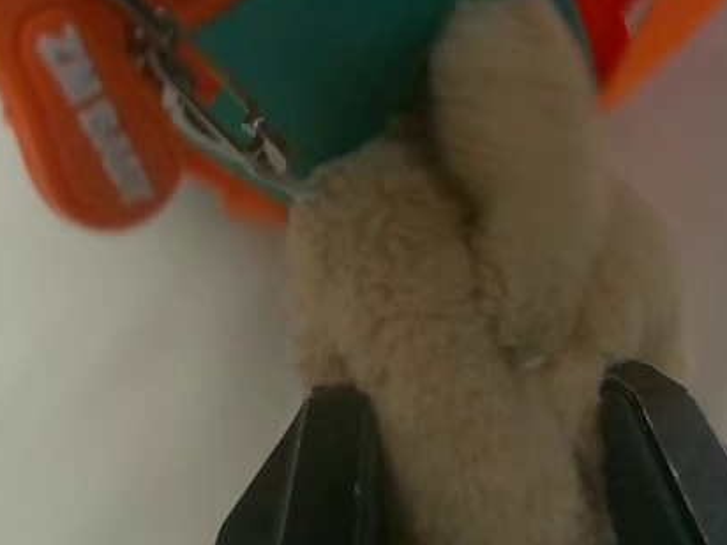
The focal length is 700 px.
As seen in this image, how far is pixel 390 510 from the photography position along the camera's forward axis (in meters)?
0.07

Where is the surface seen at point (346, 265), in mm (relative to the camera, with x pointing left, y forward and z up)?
(2, 83, 1)

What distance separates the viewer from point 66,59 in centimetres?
6.5

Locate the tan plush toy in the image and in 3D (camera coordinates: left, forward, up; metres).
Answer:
(496, 429), at (-0.015, 0.075, -0.017)

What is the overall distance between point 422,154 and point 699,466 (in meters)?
0.05

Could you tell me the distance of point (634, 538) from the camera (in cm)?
6.7

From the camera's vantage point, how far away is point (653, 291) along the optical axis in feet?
0.29

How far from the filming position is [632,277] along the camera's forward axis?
86 millimetres

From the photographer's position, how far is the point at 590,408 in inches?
3.02

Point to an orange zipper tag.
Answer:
(83, 110)

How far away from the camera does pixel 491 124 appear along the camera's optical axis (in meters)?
0.08

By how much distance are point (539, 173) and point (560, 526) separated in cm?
3.9

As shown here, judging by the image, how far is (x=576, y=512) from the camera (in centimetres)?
7.2

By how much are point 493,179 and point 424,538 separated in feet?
0.13

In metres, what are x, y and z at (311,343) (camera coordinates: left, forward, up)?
(0.006, 0.085, -0.009)

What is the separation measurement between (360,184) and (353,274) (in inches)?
0.44
